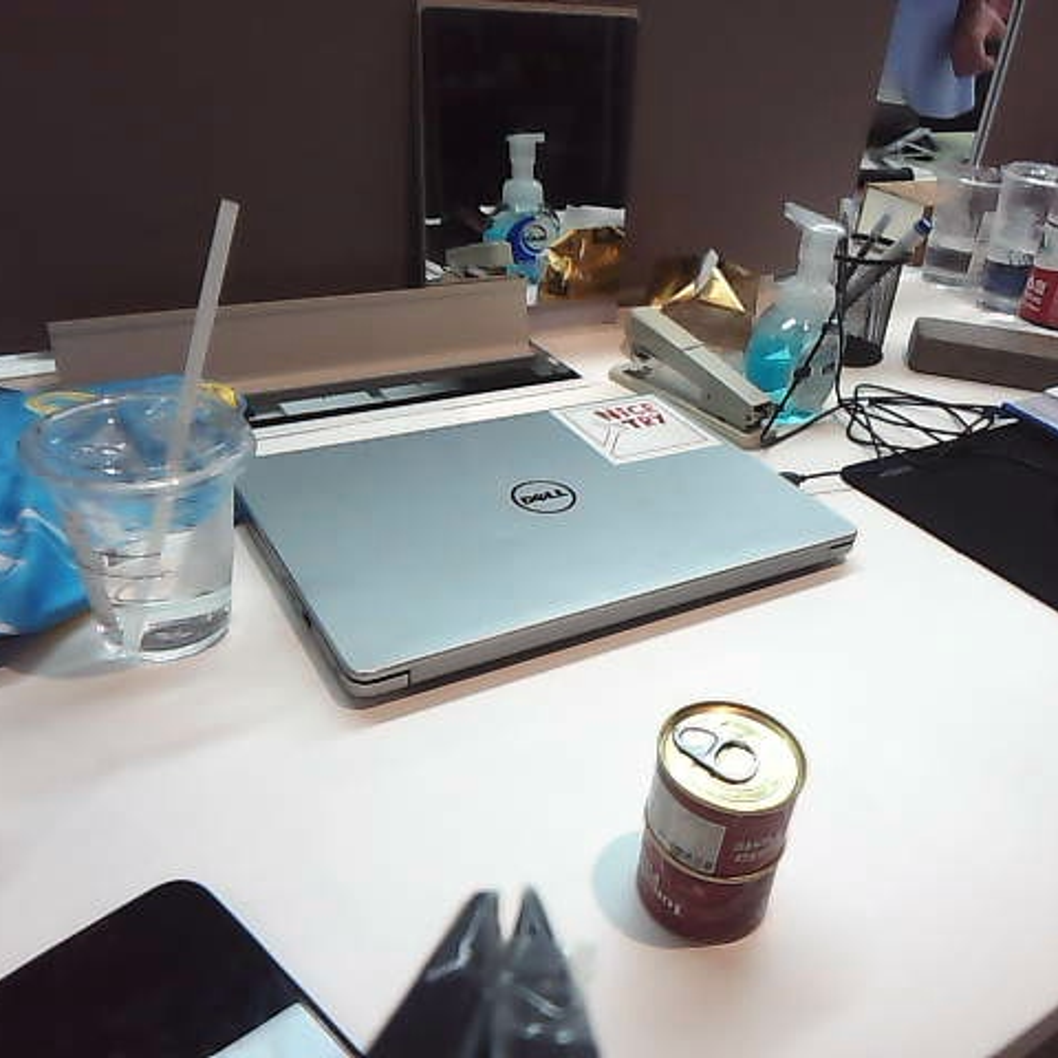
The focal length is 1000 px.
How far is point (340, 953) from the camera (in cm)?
36.1
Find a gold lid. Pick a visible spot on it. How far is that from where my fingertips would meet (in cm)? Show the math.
Where the fingertips would meet: pixel (505, 932), depth ≈ 9.5 cm
Gold lid: pixel (724, 750), depth ≈ 36.5 cm
Forward = object depth − fingertip depth = 36.5 − 9.5 = 27.0 cm
Right of the fingertips ≈ 5.3 cm
Down from the fingertips ≈ 4.2 cm
Distance = √(forward² + right² + down²) = √(27.0² + 5.3² + 4.2²) = 27.8 cm
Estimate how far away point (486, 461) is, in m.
0.646
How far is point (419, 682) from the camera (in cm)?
48.9
